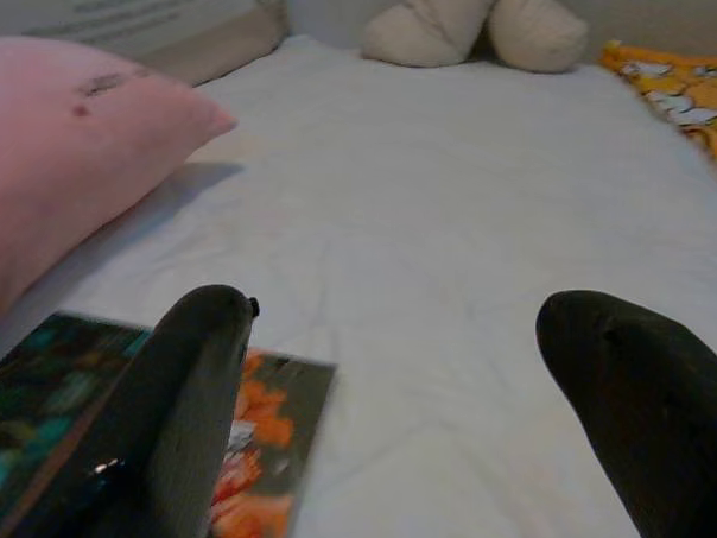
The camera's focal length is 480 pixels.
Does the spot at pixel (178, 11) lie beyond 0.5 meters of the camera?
yes
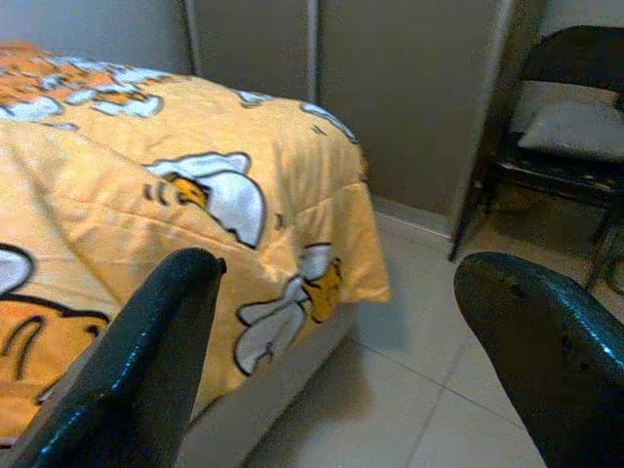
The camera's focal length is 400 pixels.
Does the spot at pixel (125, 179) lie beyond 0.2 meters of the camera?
yes
